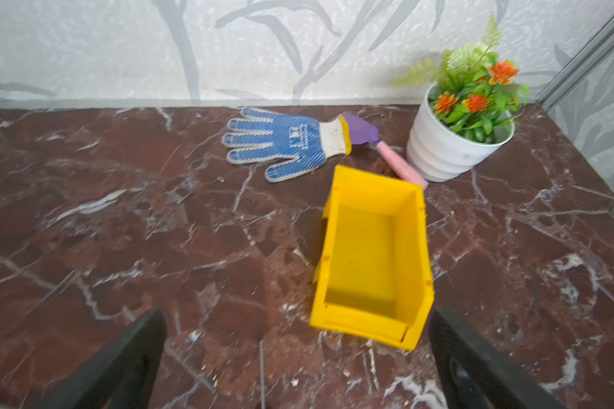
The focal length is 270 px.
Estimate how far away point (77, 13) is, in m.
0.410
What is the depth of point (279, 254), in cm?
37.9
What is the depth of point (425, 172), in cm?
46.1
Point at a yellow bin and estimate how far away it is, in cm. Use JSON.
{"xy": [372, 274], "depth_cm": 37.6}
